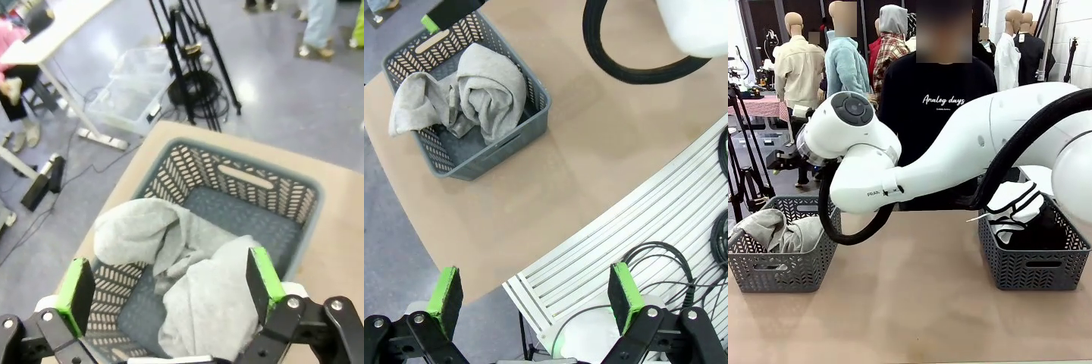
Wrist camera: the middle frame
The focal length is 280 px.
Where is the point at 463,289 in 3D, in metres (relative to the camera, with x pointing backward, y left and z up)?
(-0.501, 0.162, -0.217)

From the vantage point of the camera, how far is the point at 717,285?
1.959 feet

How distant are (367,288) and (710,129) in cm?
192.3

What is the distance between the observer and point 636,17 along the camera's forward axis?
0.57 metres

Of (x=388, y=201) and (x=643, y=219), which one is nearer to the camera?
(x=643, y=219)

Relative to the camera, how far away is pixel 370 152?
1503 millimetres

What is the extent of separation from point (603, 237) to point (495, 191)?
0.29m

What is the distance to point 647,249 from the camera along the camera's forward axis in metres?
0.63

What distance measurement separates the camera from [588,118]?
0.54 metres

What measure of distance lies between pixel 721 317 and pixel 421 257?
145.8cm

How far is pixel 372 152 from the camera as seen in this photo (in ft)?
4.93

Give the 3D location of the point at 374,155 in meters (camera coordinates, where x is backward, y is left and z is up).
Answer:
(-1.499, 1.090, 0.174)

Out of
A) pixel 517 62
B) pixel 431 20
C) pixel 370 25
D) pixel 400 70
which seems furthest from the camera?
pixel 370 25

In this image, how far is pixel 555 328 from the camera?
61.1 centimetres

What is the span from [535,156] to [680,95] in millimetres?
350

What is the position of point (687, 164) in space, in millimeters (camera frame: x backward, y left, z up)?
(-659, -375, 45)

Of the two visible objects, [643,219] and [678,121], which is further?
[643,219]

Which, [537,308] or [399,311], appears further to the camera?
[399,311]

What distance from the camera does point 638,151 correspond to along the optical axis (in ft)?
1.72

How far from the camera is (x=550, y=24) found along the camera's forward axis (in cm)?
57.4

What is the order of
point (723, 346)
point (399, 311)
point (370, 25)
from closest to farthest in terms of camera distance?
point (723, 346), point (399, 311), point (370, 25)

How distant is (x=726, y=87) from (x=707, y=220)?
0.34 metres

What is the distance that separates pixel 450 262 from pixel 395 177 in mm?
223
